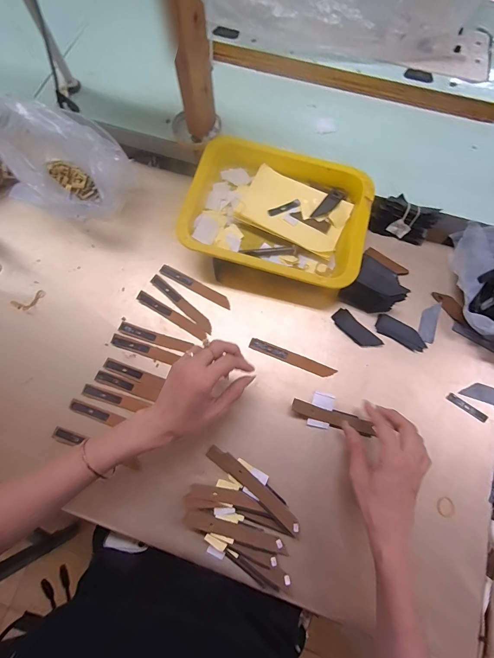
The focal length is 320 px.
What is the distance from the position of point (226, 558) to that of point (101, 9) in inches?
32.73

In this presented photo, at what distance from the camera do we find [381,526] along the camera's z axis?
32.3 centimetres

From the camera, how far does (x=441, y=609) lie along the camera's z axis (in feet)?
1.20

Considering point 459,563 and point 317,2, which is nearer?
point 459,563

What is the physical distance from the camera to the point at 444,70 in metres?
0.52

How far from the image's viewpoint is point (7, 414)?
0.43 meters

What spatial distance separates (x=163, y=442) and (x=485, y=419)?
1.358 ft

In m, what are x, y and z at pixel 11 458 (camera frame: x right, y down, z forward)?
(-0.302, 0.166, 0.409)

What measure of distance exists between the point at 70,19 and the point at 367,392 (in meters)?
0.71

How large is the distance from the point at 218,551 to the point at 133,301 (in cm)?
35.3

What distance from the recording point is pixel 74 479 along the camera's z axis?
1.081 ft

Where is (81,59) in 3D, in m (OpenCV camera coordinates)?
(-0.278, -0.452, 0.533)

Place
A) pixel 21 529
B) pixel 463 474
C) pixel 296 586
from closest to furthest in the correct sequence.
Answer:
1. pixel 21 529
2. pixel 296 586
3. pixel 463 474

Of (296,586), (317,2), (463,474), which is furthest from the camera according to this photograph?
(317,2)

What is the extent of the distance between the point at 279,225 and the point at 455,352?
0.31 meters

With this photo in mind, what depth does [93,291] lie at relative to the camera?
0.48 meters

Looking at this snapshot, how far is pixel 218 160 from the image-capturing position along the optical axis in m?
0.48

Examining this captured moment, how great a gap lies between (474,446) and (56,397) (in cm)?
55.7

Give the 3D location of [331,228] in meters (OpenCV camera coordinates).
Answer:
(0.129, -0.152, 0.484)

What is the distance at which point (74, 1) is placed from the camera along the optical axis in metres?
0.48

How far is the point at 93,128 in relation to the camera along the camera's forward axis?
0.46 meters

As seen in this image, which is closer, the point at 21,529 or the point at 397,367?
the point at 21,529

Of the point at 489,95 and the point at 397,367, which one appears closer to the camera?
the point at 397,367
